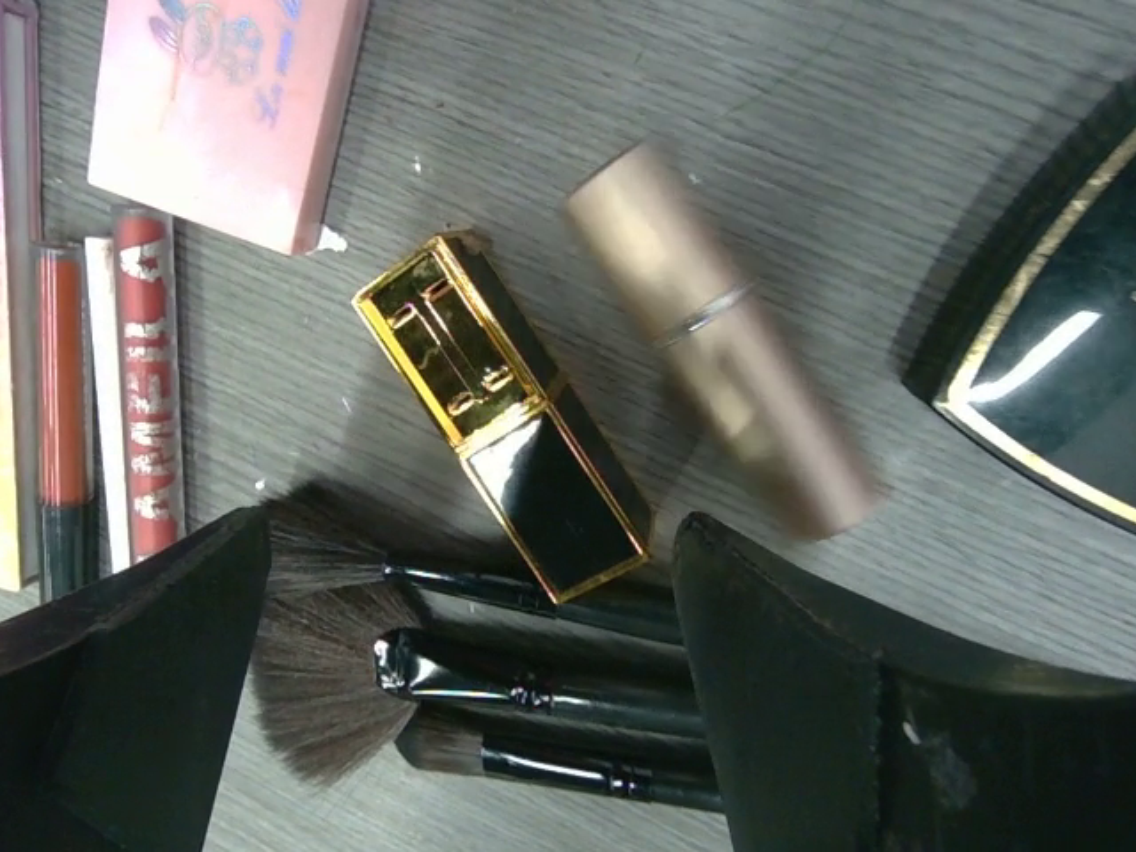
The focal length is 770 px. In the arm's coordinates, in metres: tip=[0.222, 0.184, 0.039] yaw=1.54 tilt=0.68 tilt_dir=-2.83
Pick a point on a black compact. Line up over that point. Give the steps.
Black compact: pixel (1078, 362)
Spot straight below the gripper: (472, 519)
Error right in the image ≈ 0.102 m
Error up in the image ≈ 0.035 m
Image right, in the arm's axes = (cos(yaw), sin(yaw)) = (cos(1.54), sin(1.54)) = (0.031, 1.000)
Image up, in the arm's axes = (-sin(yaw), cos(yaw)) = (-1.000, 0.031)
Move = error right × image right + error up × image up = 0.102 × (0.031, 1.000) + 0.035 × (-1.000, 0.031) = (-0.032, 0.103) m
Goal = tip + move = (0.222, 0.184) + (-0.032, 0.103) = (0.190, 0.287) m
Distance to move = √((-0.032)² + 0.103²) = 0.108 m
Lined up before the move (within 0.02 m)? 0.108 ≥ 0.02, so no
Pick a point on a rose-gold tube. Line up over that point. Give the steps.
Rose-gold tube: pixel (675, 274)
Spot straight below the gripper: (472, 519)
Error right in the image ≈ 0.037 m
Error up in the image ≈ 0.049 m
Image right, in the arm's axes = (cos(yaw), sin(yaw)) = (cos(1.54), sin(1.54)) = (0.031, 1.000)
Image up, in the arm's axes = (-sin(yaw), cos(yaw)) = (-1.000, 0.031)
Move = error right × image right + error up × image up = 0.037 × (0.031, 1.000) + 0.049 × (-1.000, 0.031) = (-0.048, 0.039) m
Goal = tip + move = (0.222, 0.184) + (-0.048, 0.039) = (0.174, 0.223) m
Distance to move = √((-0.048)² + 0.039²) = 0.062 m
Lined up before the move (within 0.02 m)? 0.062 ≥ 0.02, so no
